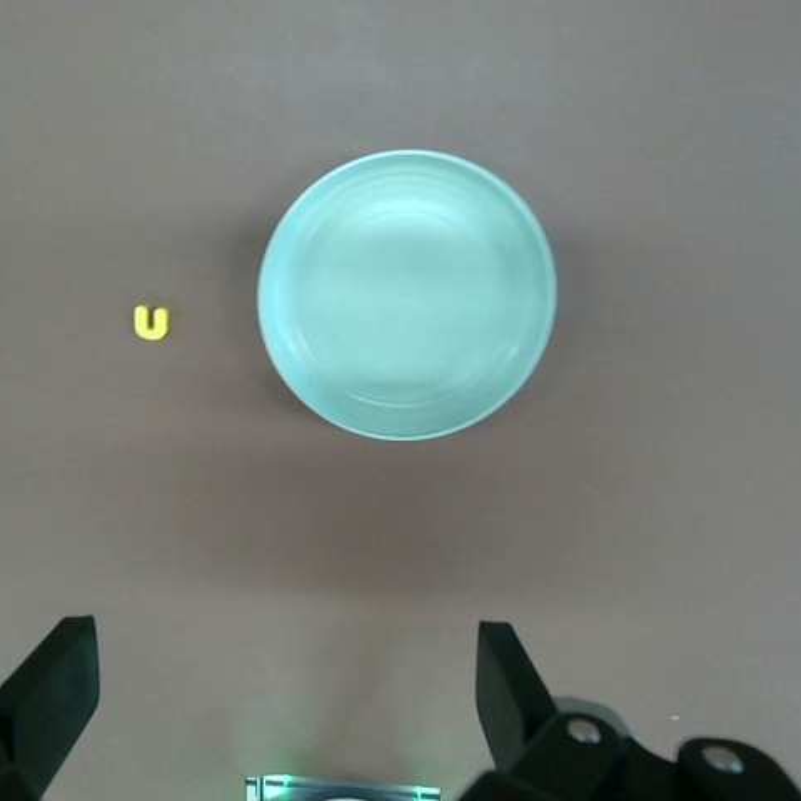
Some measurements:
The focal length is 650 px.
> What is the distance between the camera and the blue plate? Roughly is fine.
~45 cm
> Set the gripper width for the blue plate: how wide is it? Roughly is fine.
~20 cm
